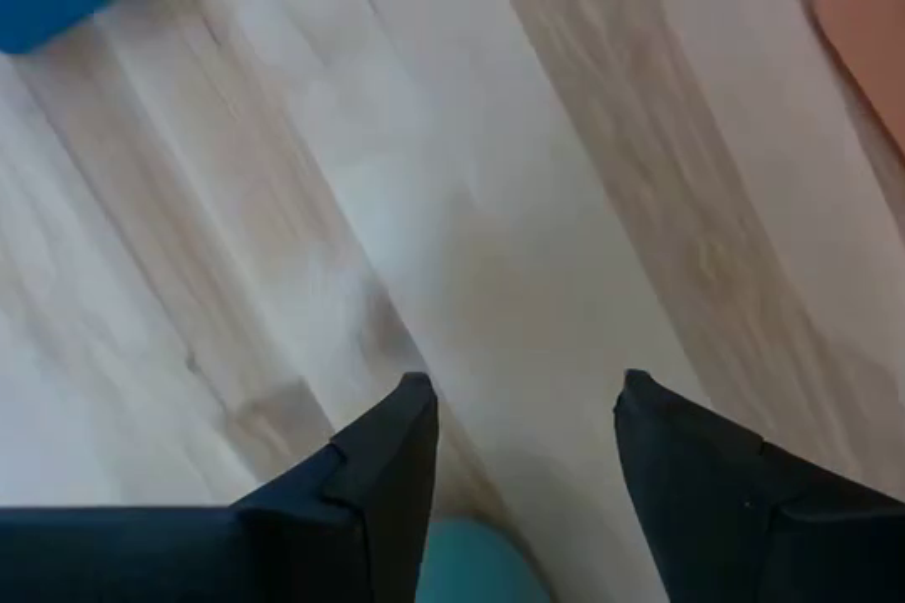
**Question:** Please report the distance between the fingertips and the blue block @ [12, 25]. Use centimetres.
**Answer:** 20.5

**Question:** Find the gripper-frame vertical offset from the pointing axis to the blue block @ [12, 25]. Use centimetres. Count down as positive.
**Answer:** -8.2

